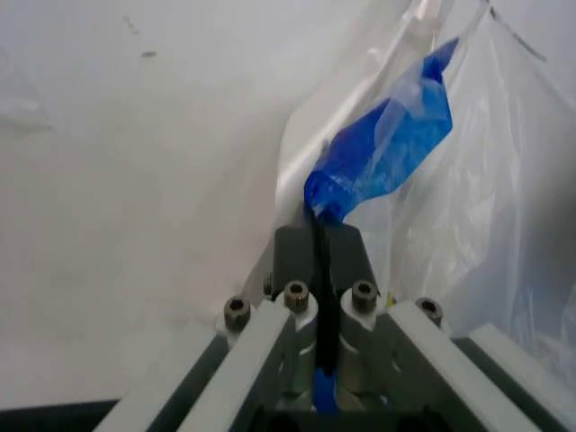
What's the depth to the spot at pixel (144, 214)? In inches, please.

Approximately 12.7 inches.

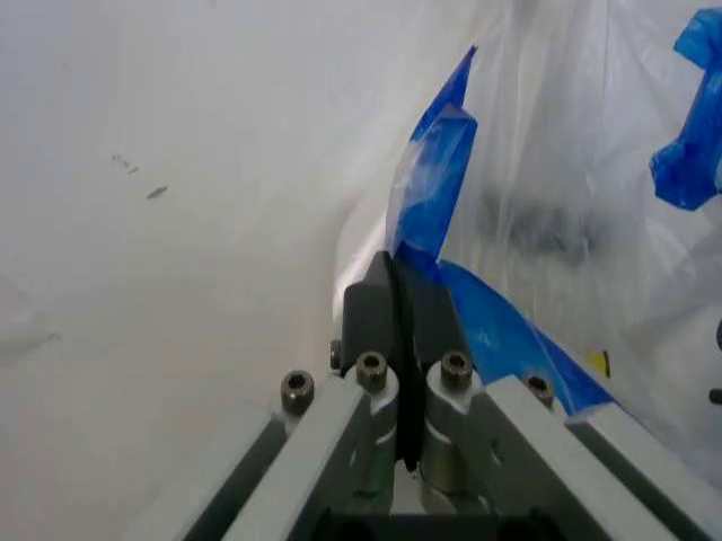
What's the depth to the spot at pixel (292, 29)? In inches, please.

Approximately 8.5 inches.

